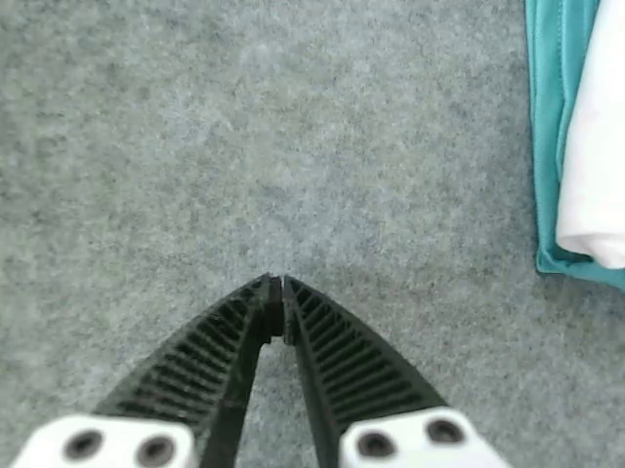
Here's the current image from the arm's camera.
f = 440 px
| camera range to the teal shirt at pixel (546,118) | 6 in. |
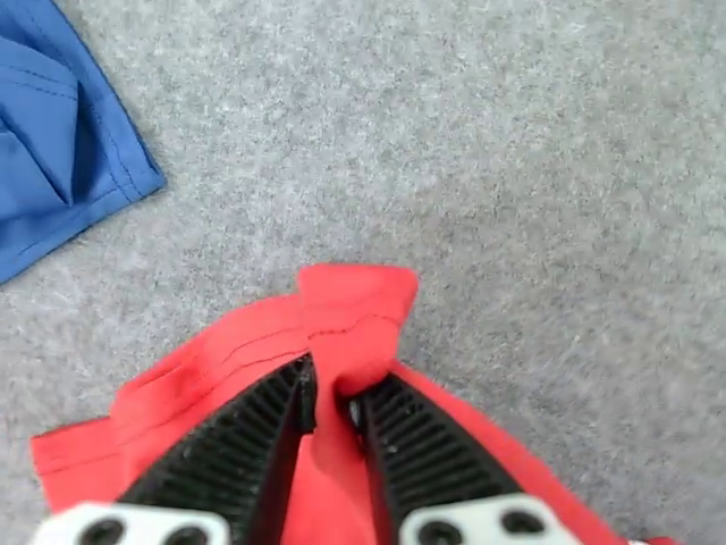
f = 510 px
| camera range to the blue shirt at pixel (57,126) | 9 in. |
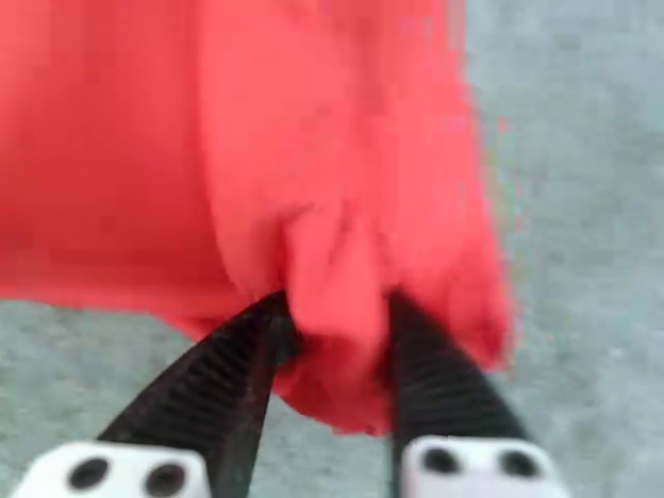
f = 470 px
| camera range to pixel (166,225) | 5 in. |
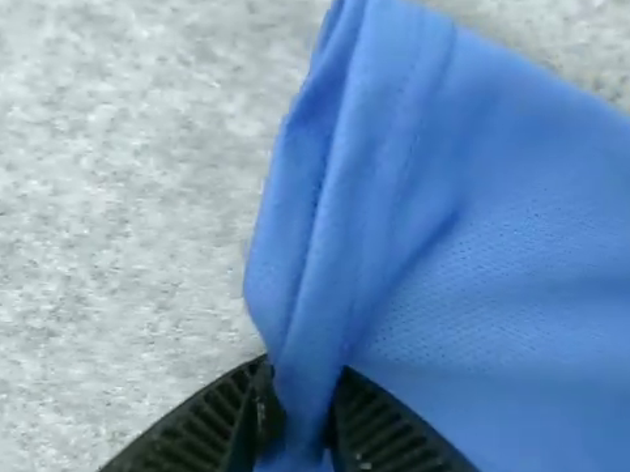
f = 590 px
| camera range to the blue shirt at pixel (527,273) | 5 in. |
